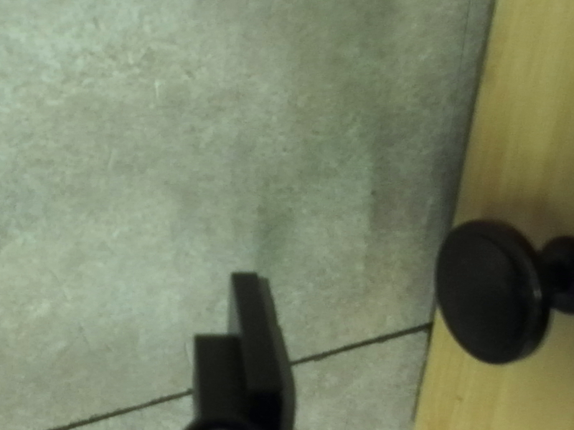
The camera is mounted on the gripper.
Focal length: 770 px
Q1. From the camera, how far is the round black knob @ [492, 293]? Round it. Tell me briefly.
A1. Relative to the camera, the round black knob @ [492, 293] sits at a depth of 18 centimetres.

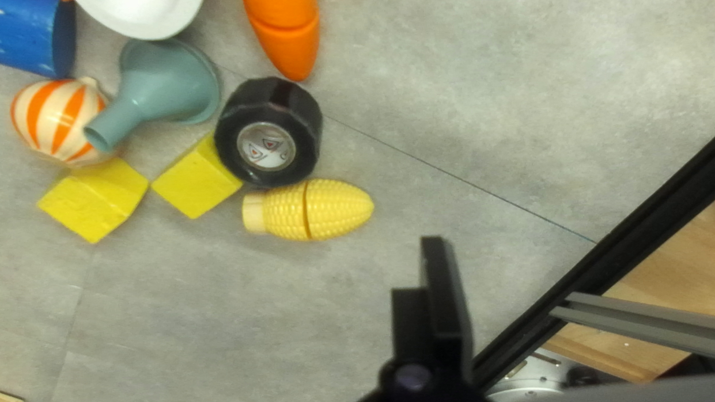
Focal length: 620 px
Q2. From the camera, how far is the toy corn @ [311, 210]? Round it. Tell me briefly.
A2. Relative to the camera, the toy corn @ [311, 210] sits at a depth of 37 centimetres.

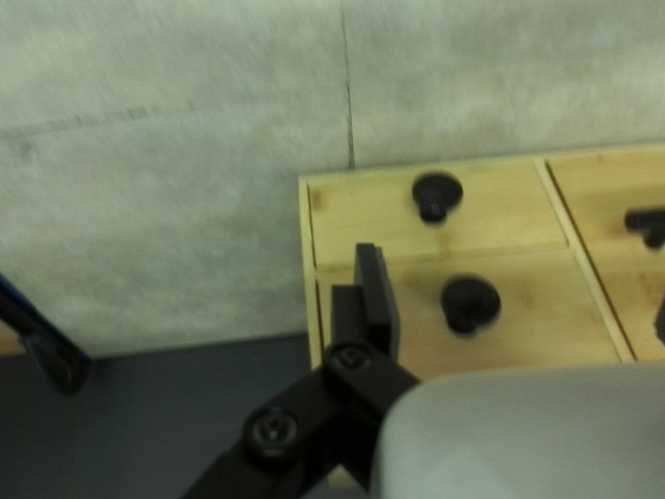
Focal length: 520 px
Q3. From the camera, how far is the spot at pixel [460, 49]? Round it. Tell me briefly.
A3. Relative to the camera, the spot at pixel [460, 49] sits at a depth of 29 centimetres.

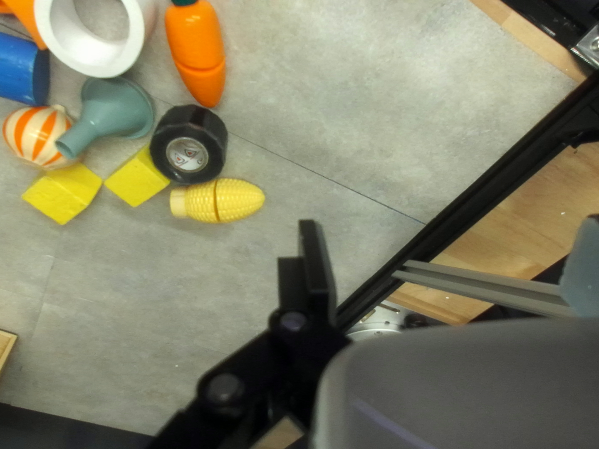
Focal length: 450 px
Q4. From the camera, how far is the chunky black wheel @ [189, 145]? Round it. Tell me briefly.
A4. Relative to the camera, the chunky black wheel @ [189, 145] sits at a depth of 33 centimetres.

